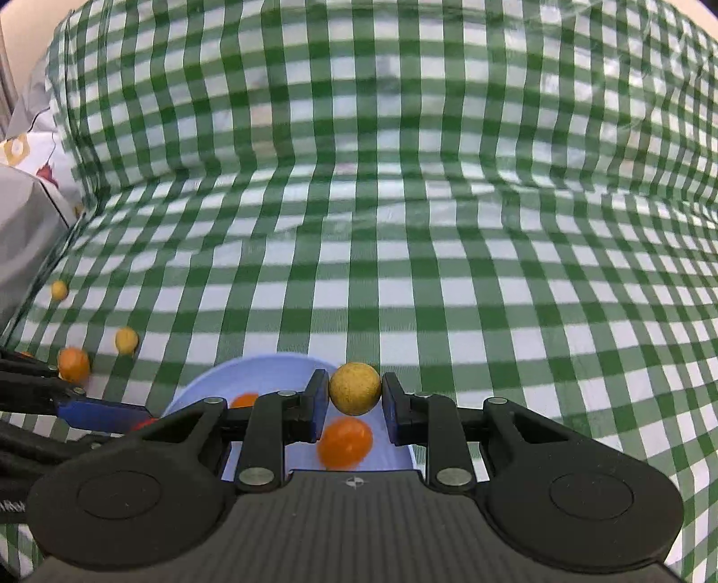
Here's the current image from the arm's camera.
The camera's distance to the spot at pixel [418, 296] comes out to 32.0 cm.
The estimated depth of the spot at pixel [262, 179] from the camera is 45.5 cm.
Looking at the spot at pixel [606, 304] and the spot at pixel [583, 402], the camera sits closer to the spot at pixel [583, 402].
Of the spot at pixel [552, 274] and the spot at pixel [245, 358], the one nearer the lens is the spot at pixel [245, 358].
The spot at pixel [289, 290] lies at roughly 33.1 cm from the camera.
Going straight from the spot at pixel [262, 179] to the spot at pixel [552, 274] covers 40.6 cm.
